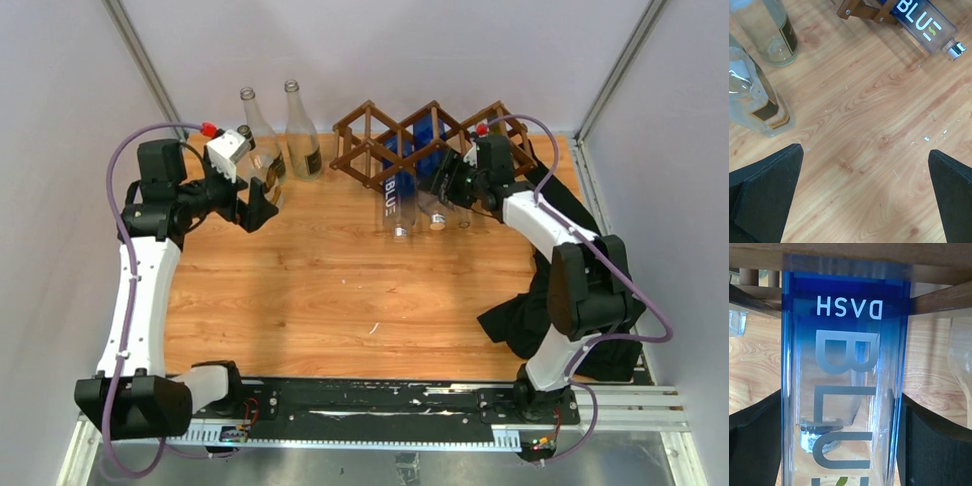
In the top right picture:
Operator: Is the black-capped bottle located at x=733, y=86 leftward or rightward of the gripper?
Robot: left
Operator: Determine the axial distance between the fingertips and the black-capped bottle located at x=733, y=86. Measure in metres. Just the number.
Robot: 0.098
